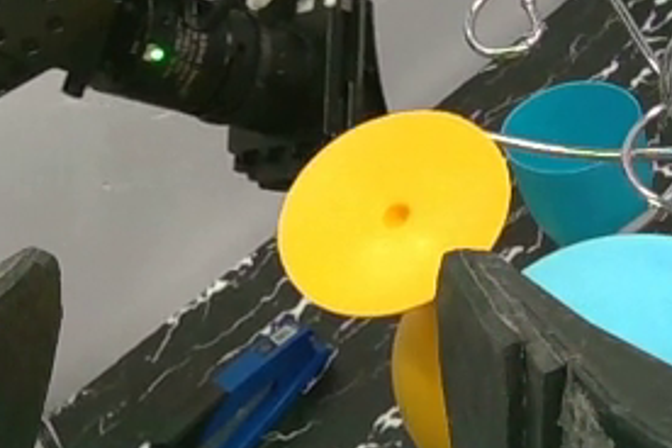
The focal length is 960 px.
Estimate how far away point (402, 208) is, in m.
0.298
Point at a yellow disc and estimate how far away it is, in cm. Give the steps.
Position in the image: (412, 186)
Endpoints: (300, 292), (481, 132)
Size in the image = √((481 − 300)² + (292 − 132)²) = 242 px
Physical size ≈ 7.5 cm
Depth = focal length × physical size ÷ size in the image = 960 × 7.5 ÷ 242 = 29.8 cm
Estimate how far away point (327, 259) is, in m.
0.291
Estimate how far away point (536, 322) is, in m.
0.107
